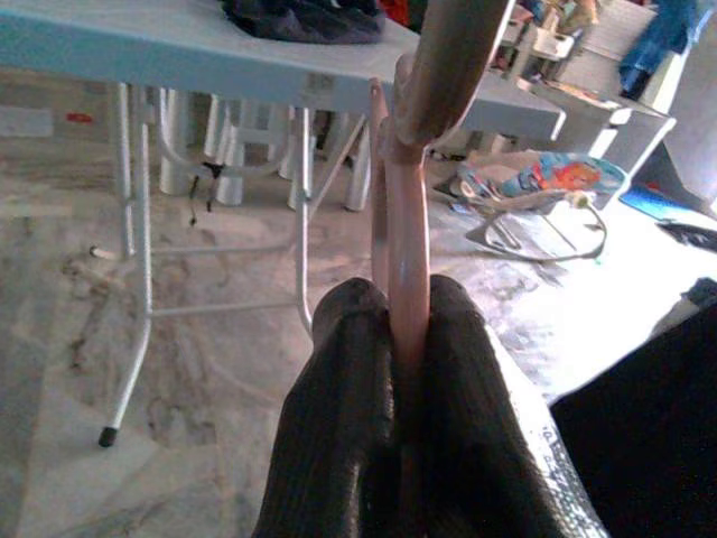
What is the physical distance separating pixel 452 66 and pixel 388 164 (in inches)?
0.98

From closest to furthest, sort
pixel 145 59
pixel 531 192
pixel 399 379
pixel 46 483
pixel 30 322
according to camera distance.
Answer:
pixel 399 379, pixel 145 59, pixel 46 483, pixel 30 322, pixel 531 192

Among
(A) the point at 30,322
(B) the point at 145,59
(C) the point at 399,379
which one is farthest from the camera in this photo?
(A) the point at 30,322

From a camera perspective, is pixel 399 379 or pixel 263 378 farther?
pixel 263 378

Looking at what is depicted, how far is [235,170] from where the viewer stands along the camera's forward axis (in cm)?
98.0

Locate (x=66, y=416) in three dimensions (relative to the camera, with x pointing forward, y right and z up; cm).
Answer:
(86.7, -56.2, -29.6)

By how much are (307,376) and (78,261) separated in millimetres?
1347

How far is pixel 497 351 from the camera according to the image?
2.67 inches

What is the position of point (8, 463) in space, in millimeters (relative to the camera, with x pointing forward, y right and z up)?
(787, -610, -350)

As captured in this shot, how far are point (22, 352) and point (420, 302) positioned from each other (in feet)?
3.771

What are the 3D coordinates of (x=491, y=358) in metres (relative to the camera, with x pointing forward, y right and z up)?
(0.066, 0.019, -0.014)

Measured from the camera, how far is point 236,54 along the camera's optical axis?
1.397 ft

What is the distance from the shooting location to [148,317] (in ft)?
3.052

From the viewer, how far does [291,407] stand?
0.063 m

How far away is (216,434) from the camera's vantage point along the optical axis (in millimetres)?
901

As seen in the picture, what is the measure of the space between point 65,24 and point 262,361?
32.17 inches

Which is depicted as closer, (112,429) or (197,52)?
(197,52)

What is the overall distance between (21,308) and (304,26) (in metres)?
0.951

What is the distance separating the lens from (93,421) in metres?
0.867

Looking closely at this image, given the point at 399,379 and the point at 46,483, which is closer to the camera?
the point at 399,379

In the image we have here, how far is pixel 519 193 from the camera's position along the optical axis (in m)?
1.901

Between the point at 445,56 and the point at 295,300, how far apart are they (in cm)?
102.1

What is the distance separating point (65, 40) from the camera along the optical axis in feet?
1.244
